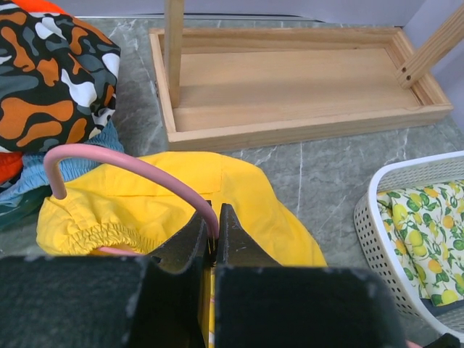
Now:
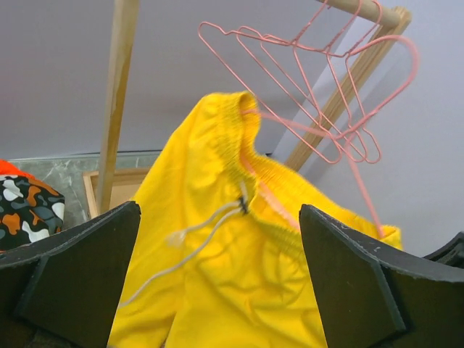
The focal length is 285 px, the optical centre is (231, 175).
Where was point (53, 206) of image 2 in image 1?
[104, 56]
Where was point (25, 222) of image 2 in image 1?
[63, 71]
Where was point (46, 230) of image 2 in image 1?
[92, 85]
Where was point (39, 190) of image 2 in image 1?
[86, 33]
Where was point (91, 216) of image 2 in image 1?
[159, 86]
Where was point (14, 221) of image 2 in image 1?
[52, 69]
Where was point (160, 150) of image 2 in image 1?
[249, 14]
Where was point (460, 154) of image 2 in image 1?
out of view
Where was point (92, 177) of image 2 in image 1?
[159, 36]
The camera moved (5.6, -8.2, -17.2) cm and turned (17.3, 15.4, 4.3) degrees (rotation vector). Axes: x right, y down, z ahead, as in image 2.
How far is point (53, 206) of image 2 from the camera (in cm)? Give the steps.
In image 1: (104, 56)
Lens distortion: small
Without the rotation = (104, 56) rotated by (-17.3, -15.4, -4.3) degrees = (5, 150)
Disparity in y = 150 - 206 = -56 px
Pixels from centre = 150 - 175 = -25 px
Depth = (focal length * move down - pixels from centre * move ahead) / disparity = (285 * (-8.2) - (-25) * (-17.2)) / (-56) = (-2337 - 430) / (-56) = -2767 / (-56) = 49.4 cm
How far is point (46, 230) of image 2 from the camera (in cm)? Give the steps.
In image 1: (92, 85)
Lens distortion: small
Without the rotation = (92, 85) rotated by (-17.3, -15.4, -4.3) degrees = (-15, 181)
Disparity in x = -15 - 46 = -61 px
Pixels from centre = -15 - 231 = -246 px
Depth = (focal length * move right - pixels from centre * move ahead) / disparity = (285 * 5.6 - (-246) * (-17.2)) / (-61) = (1596 - 4231.2) / (-61) = -2635.2 / (-61) = 43.2 cm
